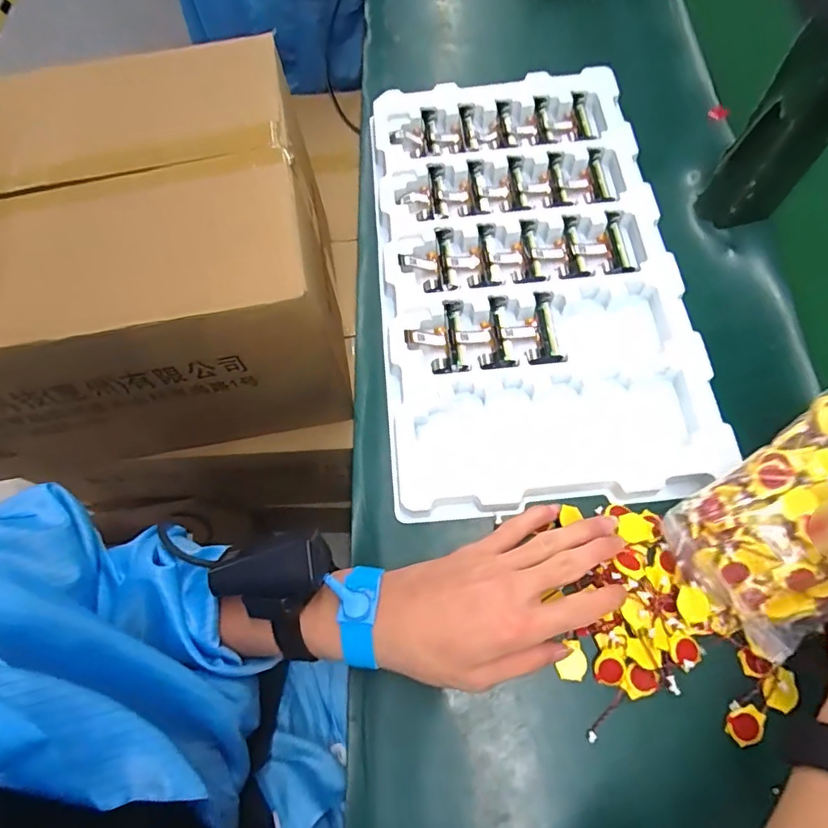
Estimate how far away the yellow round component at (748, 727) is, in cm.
32.6
